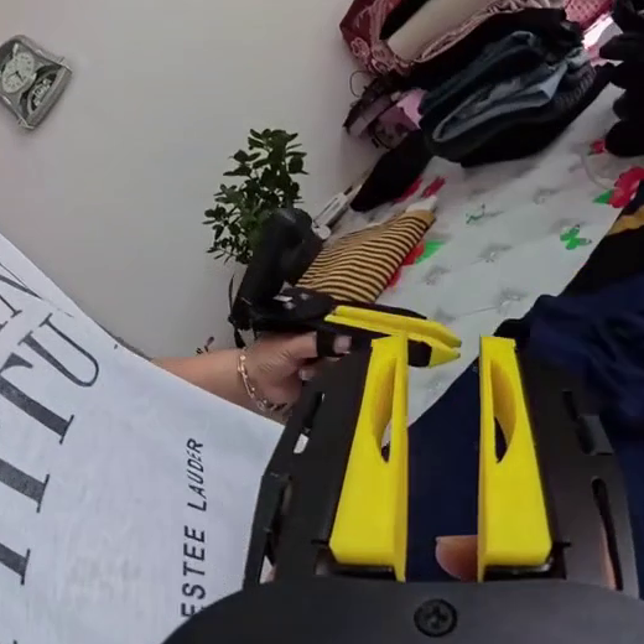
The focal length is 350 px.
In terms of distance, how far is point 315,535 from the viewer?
6.2 cm

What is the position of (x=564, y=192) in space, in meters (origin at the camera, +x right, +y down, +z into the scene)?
(0.335, -0.198, 0.401)

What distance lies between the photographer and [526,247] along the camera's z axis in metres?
0.397

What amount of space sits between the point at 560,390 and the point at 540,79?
60.1cm

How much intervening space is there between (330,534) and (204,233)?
138.2cm

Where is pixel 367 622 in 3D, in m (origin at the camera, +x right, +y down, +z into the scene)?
(0.004, 0.045, 0.041)

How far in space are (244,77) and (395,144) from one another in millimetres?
653

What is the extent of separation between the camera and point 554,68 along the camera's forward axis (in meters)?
0.392

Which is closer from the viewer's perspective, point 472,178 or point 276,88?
point 472,178

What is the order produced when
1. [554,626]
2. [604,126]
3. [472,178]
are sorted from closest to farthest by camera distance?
[554,626]
[604,126]
[472,178]

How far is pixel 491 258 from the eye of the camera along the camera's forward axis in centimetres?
44.7

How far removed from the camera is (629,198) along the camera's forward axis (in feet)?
0.959

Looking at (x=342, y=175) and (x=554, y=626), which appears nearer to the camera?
(x=554, y=626)

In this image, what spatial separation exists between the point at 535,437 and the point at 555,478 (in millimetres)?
12

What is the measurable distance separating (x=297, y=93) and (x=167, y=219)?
0.682 meters

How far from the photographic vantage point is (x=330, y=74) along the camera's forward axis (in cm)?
122.0

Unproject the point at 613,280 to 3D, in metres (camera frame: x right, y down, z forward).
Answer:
(0.270, -0.046, 0.250)

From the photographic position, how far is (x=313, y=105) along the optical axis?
4.120 ft

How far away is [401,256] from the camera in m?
0.649

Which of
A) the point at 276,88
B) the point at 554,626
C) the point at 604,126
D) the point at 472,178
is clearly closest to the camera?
the point at 554,626

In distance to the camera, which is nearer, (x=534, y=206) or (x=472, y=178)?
(x=534, y=206)

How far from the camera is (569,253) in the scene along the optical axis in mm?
332
